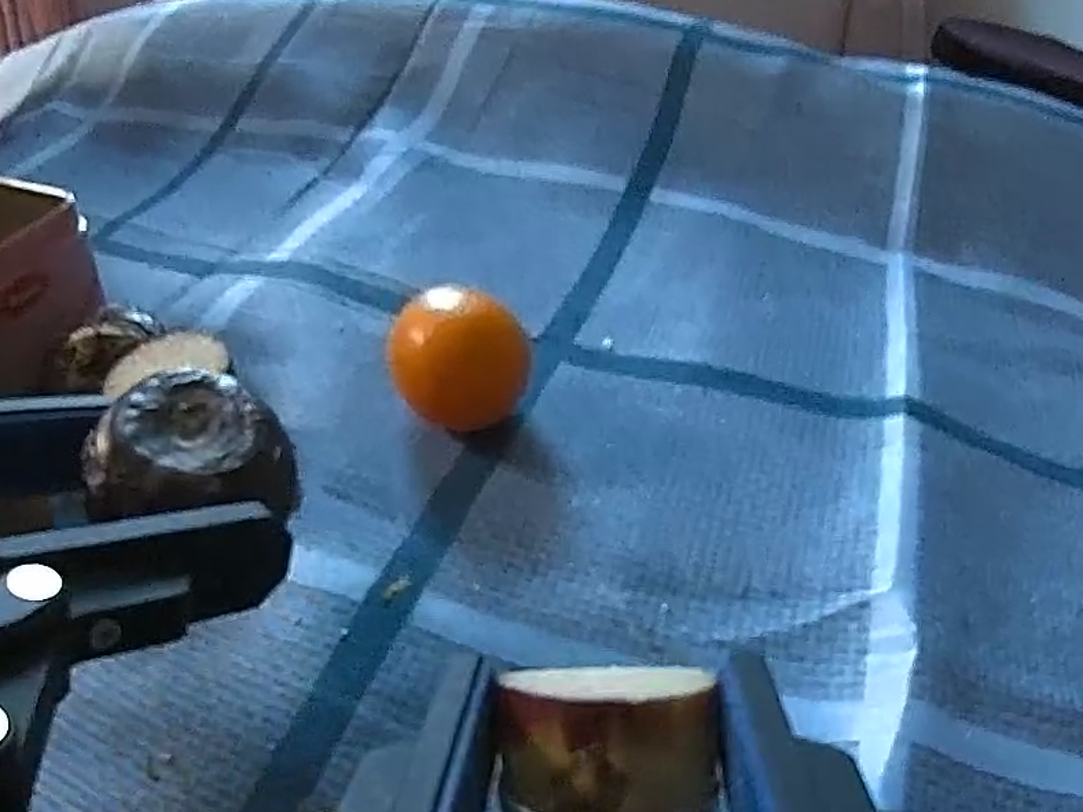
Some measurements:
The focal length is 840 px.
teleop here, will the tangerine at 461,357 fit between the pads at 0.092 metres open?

yes

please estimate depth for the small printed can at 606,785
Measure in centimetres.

approximately 10.3 centimetres

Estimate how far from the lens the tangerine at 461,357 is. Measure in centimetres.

approximately 20.2 centimetres

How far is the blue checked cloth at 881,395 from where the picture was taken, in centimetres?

approximately 23.1 centimetres

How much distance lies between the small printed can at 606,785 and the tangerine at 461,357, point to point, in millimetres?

approximately 124 millimetres

